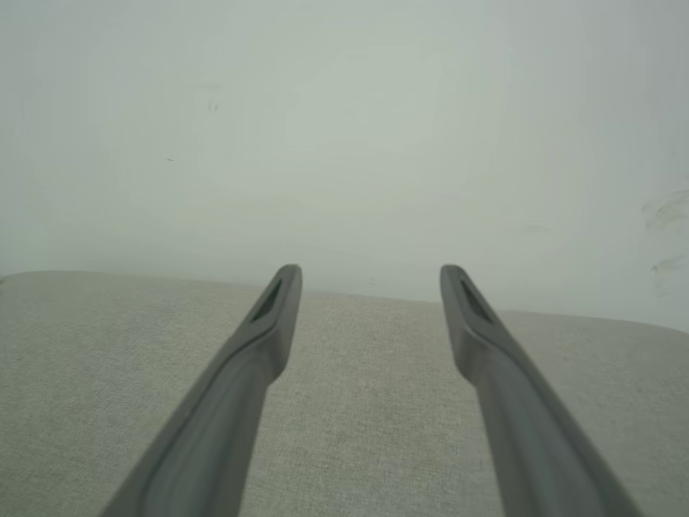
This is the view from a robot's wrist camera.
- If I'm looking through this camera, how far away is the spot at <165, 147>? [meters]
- Around 0.648 meters.
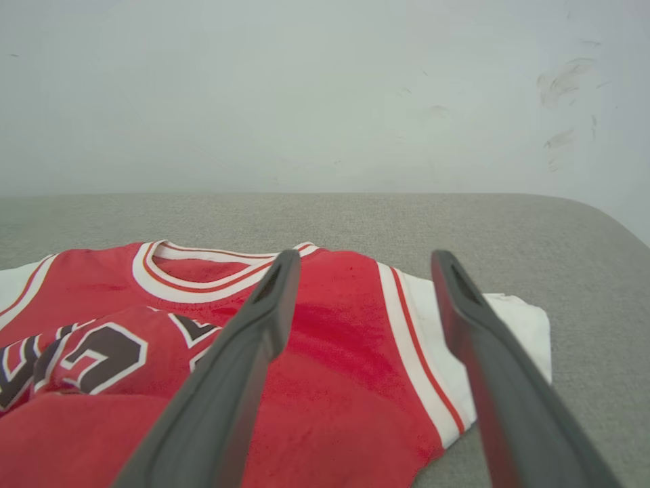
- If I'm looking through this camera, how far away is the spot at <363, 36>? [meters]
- Around 0.454 meters.
